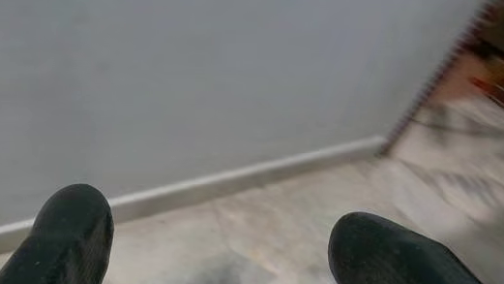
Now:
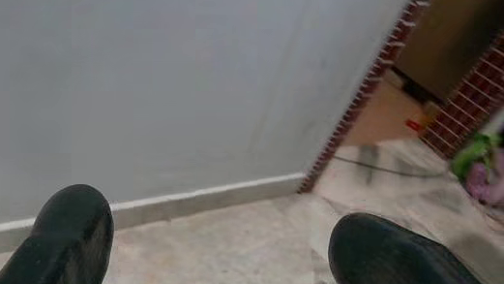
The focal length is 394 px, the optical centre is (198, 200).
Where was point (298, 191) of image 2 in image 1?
[376, 155]
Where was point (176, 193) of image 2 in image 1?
[273, 161]
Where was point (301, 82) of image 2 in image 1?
[398, 48]
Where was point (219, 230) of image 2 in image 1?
[310, 194]
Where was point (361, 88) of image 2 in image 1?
[454, 50]
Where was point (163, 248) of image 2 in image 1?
[264, 213]
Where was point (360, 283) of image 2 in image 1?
on the gripper
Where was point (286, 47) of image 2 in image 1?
[392, 15]
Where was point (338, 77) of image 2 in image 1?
[432, 40]
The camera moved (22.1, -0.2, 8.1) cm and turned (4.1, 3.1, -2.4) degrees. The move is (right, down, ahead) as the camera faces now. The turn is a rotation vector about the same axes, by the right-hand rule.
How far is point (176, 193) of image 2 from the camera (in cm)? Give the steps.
In image 1: (273, 161)
Lens distortion: small
Without the rotation = (273, 161) rotated by (-4.1, -3.1, 2.4) degrees = (252, 192)
Parallax in x = 252 - 176 = 76 px
Pixels from centre = 252 - 198 = 54 px
Depth = (focal length * move right - pixels from centre * move ahead) / parallax = (394 * 22.1 - 54 * 8.1) / 76 = (8707.4 - 437.4) / 76 = 8270 / 76 = 108.8 cm
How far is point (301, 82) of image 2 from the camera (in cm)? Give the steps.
In image 1: (398, 48)
Lens distortion: small
Without the rotation = (398, 48) rotated by (-4.1, -3.1, 2.4) degrees = (373, 91)
Parallax in x = 373 - 301 = 72 px
Pixels from centre = 373 - 198 = 175 px
Depth = (focal length * move right - pixels from centre * move ahead) / parallax = (394 * 22.1 - 175 * 8.1) / 72 = (8707.4 - 1417.5) / 72 = 7289.9 / 72 = 101.2 cm
